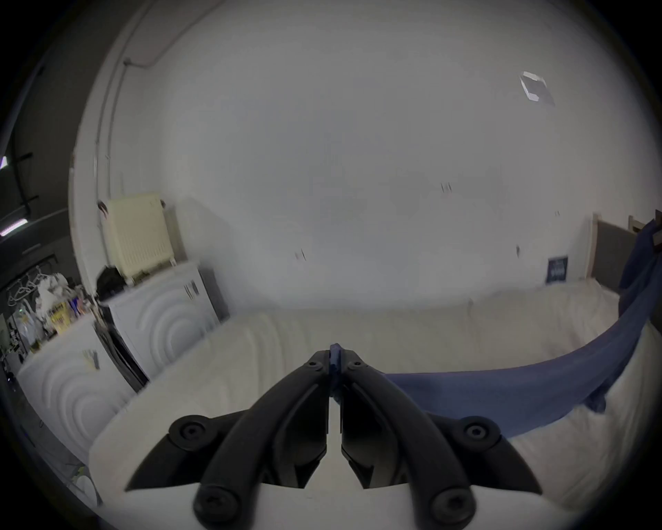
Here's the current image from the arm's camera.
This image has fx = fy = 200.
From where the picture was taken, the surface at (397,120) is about 22.8 in away.
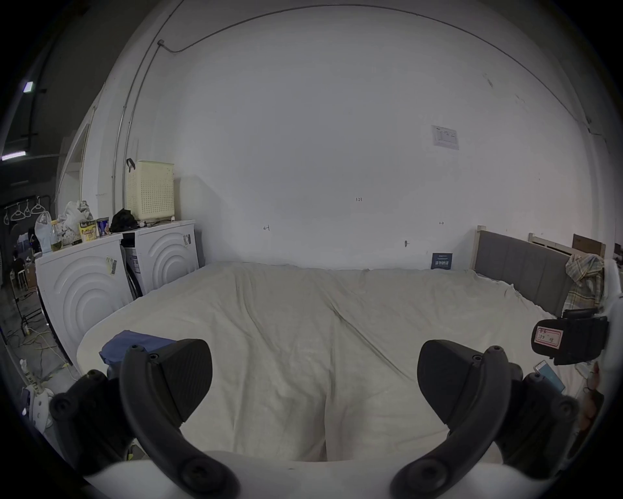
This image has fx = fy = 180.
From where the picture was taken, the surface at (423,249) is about 45.2 in away.
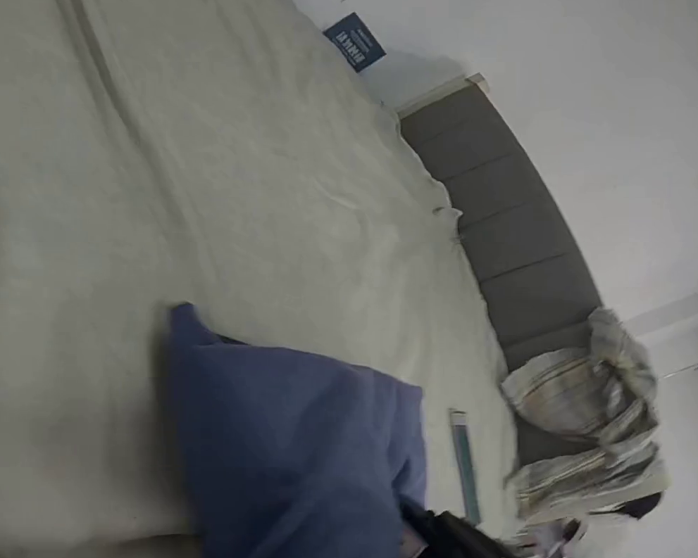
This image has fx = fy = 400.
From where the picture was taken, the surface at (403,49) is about 43.7 in away.
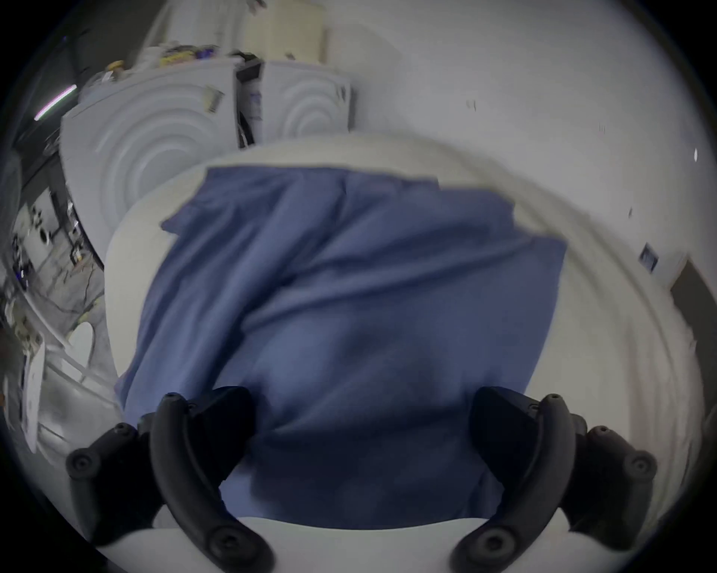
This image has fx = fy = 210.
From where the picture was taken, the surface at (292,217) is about 6.8 in away.
